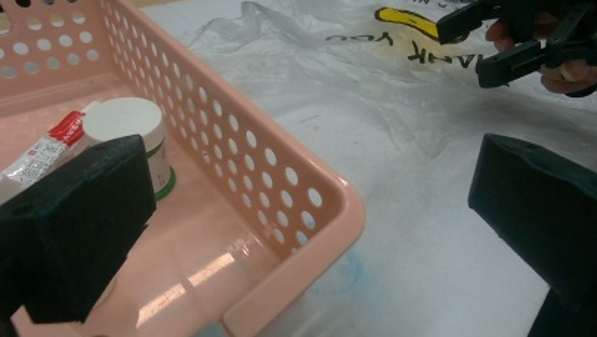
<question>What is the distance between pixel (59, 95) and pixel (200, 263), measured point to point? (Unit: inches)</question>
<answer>Roughly 7.9 inches.</answer>
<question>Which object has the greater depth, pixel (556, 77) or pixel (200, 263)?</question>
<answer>Pixel (556, 77).</answer>
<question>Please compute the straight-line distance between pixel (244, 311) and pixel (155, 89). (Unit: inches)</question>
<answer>Roughly 7.6 inches.</answer>
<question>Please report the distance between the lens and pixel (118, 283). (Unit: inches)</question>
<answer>Roughly 6.6 inches.</answer>
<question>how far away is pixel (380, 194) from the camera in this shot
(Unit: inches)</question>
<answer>Roughly 9.2 inches.</answer>
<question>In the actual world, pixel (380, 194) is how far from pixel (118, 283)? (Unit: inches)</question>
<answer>Roughly 6.8 inches.</answer>
